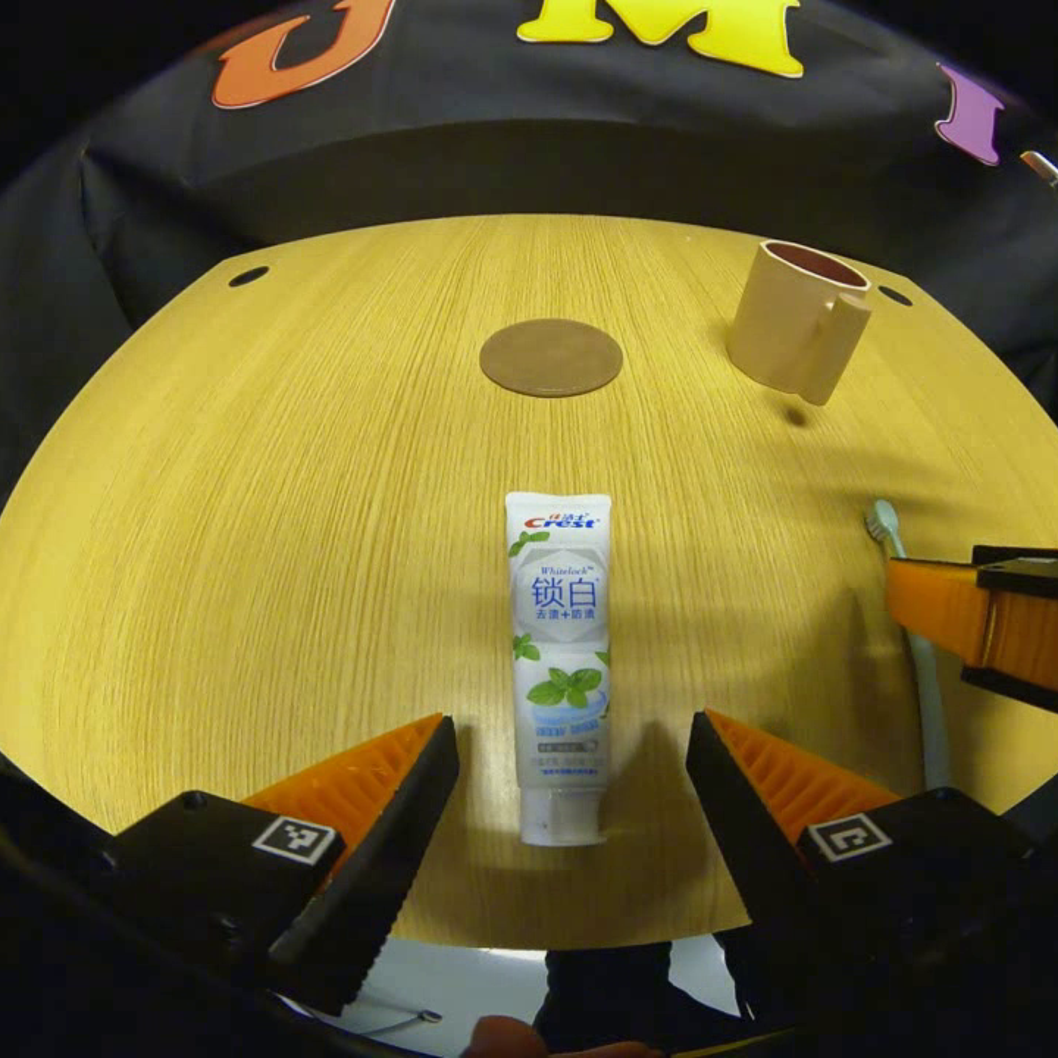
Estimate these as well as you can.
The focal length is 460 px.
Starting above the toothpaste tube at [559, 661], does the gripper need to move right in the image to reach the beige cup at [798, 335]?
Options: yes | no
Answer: yes
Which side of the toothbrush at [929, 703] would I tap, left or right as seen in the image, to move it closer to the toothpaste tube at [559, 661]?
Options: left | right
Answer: right
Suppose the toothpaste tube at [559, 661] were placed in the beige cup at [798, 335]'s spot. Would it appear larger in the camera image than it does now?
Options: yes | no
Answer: no
